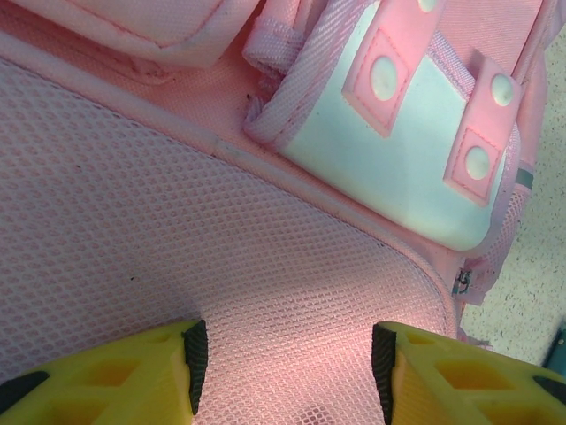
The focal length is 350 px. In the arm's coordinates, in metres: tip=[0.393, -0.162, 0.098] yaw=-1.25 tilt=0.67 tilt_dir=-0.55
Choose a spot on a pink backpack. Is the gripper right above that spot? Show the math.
Pink backpack: pixel (142, 150)
Where the gripper would land: (269, 325)
Error right in the image ≈ -0.035 m
Error up in the image ≈ 0.050 m
Image right, in the arm's axes = (cos(yaw), sin(yaw)) = (cos(-1.25), sin(-1.25)) = (0.315, -0.949)
Image up, in the arm's axes = (-sin(yaw), cos(yaw)) = (0.949, 0.315)
Move = error right × image right + error up × image up = -0.035 × (0.315, -0.949) + 0.050 × (0.949, 0.315) = (0.036, 0.049) m
New position = tip + move = (0.393, -0.162) + (0.036, 0.049) = (0.429, -0.113) m
Length of the move = √(0.036² + 0.049²) = 0.061 m
Lined up (within 0.02 m)? 0.061 ≥ 0.02, so no
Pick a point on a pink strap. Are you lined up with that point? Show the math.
Pink strap: pixel (403, 26)
Where the gripper would land: (269, 325)
Error right in the image ≈ 0.044 m
Error up in the image ≈ 0.093 m
Image right, in the arm's axes = (cos(yaw), sin(yaw)) = (cos(-1.25), sin(-1.25)) = (0.315, -0.949)
Image up, in the arm's axes = (-sin(yaw), cos(yaw)) = (0.949, 0.315)
Move = error right × image right + error up × image up = 0.044 × (0.315, -0.949) + 0.093 × (0.949, 0.315) = (0.102, -0.012) m
New position = tip + move = (0.393, -0.162) + (0.102, -0.012) = (0.495, -0.174) m
Length of the move = √(0.102² + (-0.012)²) = 0.103 m
Lined up (within 0.02 m)? 0.103 ≥ 0.02, so no
